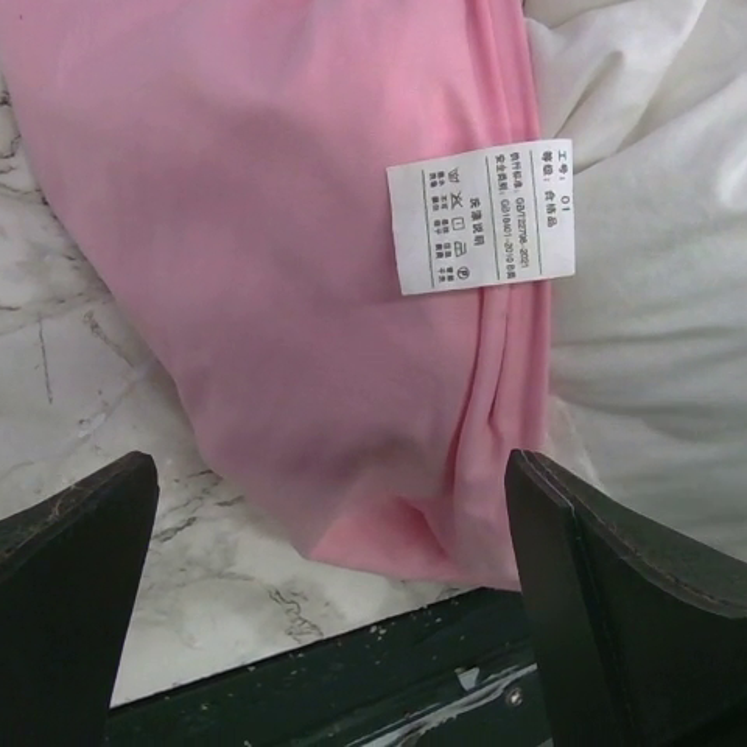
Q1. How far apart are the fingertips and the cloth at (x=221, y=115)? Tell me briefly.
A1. The distance separating the cloth at (x=221, y=115) from the fingertips is 0.090 m.

